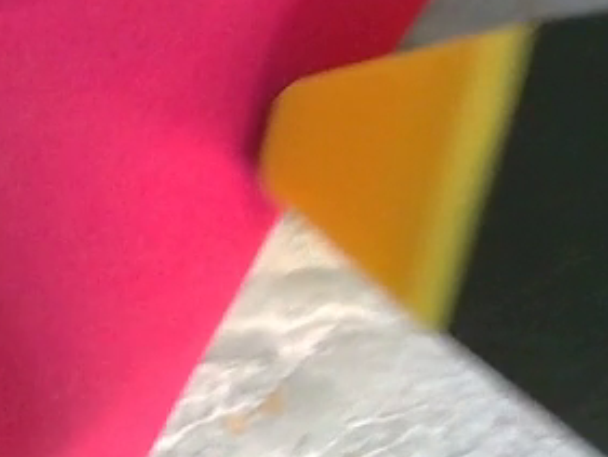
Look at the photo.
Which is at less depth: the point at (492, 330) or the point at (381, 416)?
the point at (492, 330)
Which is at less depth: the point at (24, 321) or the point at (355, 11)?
the point at (24, 321)
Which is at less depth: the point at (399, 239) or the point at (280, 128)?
the point at (399, 239)
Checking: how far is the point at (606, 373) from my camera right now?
around 94 mm
